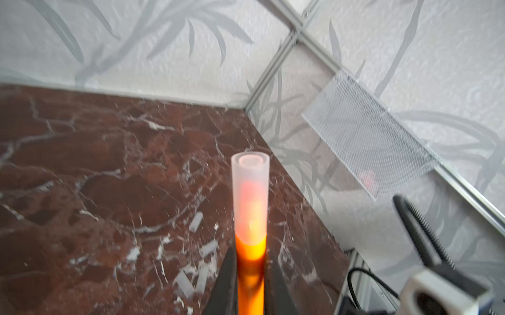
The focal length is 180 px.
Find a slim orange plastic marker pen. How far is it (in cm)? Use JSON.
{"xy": [251, 235], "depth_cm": 7.8}
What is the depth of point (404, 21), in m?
0.514
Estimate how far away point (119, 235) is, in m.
0.288
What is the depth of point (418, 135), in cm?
52.3
